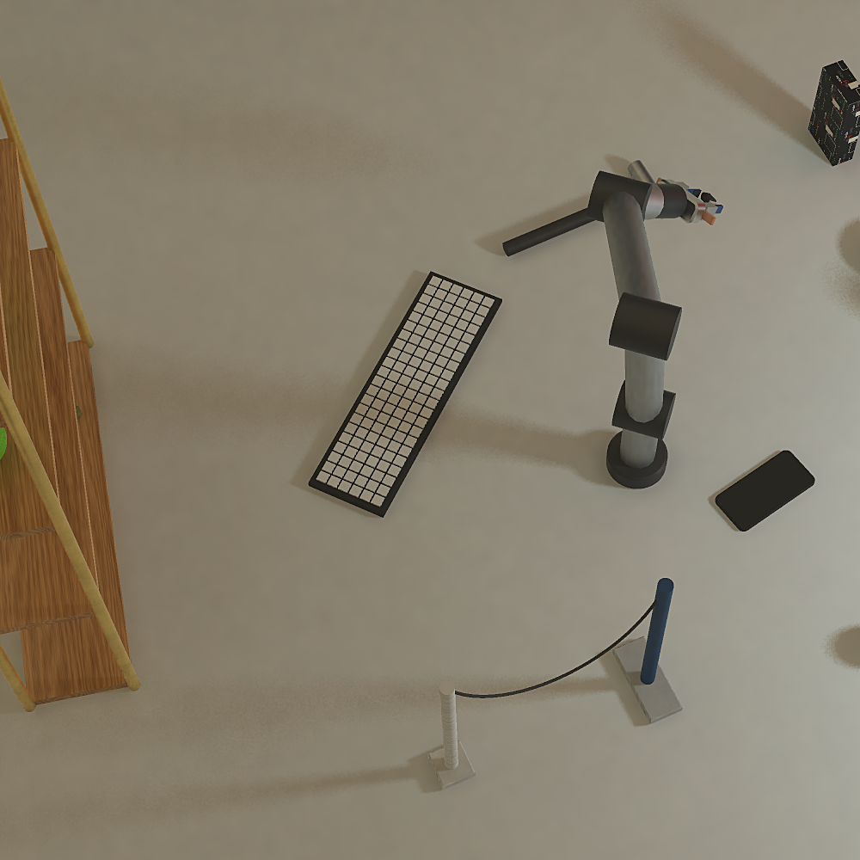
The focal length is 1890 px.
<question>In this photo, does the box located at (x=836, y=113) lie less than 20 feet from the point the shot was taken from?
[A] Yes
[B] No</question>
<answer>A</answer>
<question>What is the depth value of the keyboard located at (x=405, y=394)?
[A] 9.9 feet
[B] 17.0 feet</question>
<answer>A</answer>
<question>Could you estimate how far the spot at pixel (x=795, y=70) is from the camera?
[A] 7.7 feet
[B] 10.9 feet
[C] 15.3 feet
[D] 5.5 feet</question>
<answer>B</answer>
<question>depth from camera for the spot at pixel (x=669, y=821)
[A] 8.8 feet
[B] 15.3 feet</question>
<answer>A</answer>
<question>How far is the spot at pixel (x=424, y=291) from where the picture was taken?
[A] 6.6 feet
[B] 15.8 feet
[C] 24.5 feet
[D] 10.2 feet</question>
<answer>D</answer>
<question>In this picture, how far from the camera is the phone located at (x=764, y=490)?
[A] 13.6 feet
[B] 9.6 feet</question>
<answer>B</answer>
